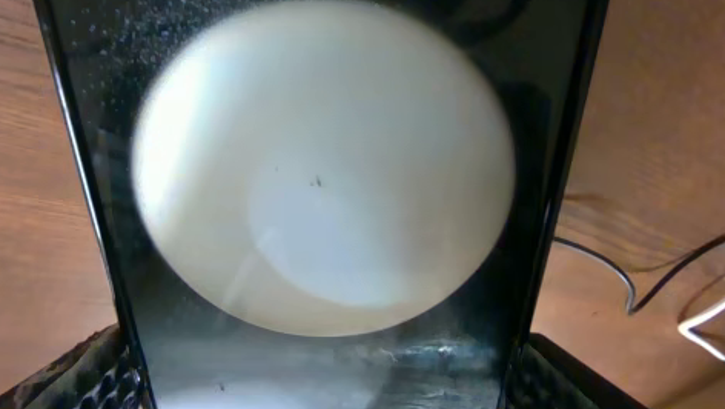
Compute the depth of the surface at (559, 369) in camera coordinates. 83 millimetres, roughly.
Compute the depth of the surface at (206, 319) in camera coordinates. 83 millimetres, roughly.
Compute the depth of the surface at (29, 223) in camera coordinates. 219 millimetres, roughly.
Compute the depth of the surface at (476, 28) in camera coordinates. 62 millimetres, roughly.
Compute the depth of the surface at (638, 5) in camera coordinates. 223 millimetres, roughly.
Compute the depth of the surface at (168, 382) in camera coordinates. 91 millimetres, roughly.
